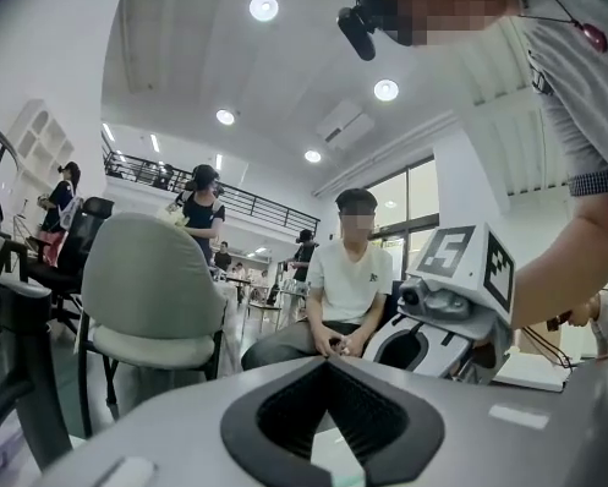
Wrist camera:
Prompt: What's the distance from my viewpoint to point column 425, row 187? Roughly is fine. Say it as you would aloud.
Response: Three hundred eighty-eight centimetres

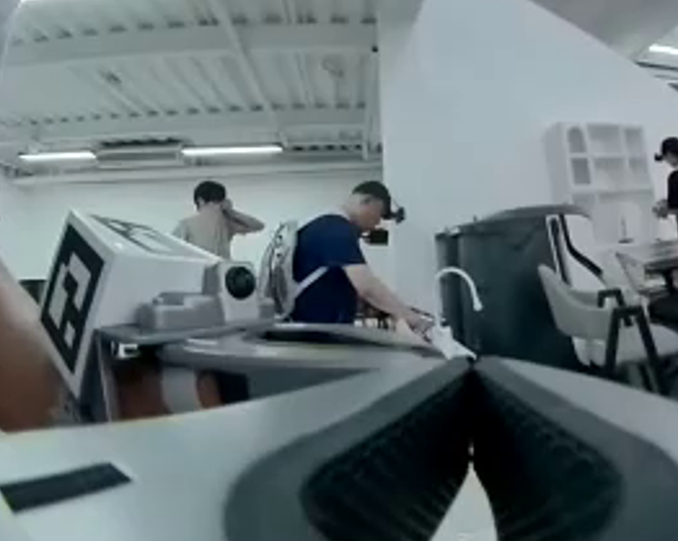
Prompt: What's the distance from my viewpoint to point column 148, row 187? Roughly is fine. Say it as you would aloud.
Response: Four hundred seventy centimetres

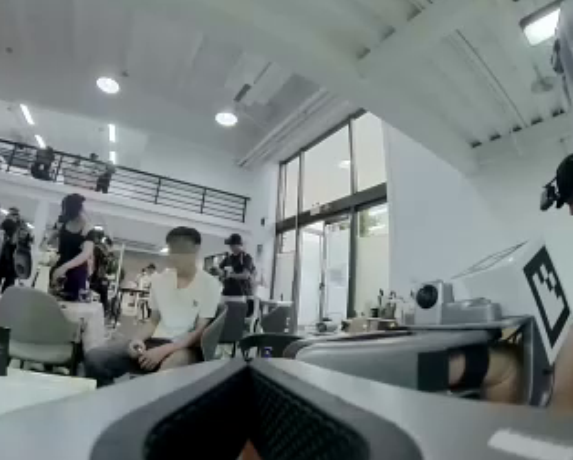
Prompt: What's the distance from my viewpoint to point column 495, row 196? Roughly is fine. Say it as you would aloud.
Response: Two hundred seventy-two centimetres

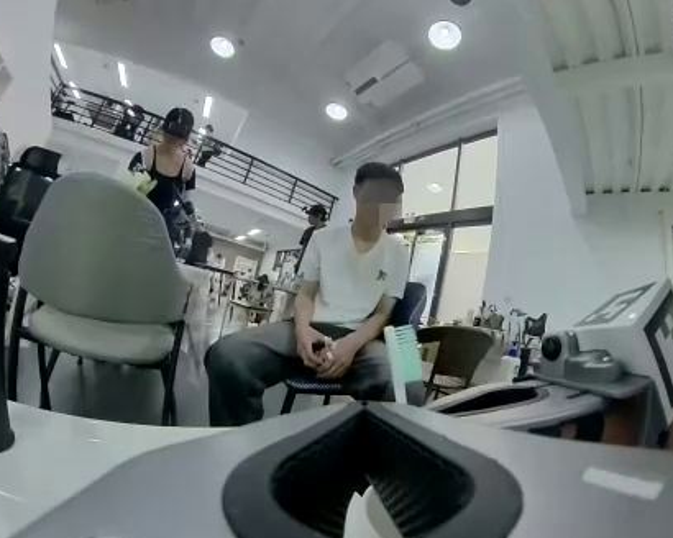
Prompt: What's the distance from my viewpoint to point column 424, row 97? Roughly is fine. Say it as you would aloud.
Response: Four hundred thirty-two centimetres

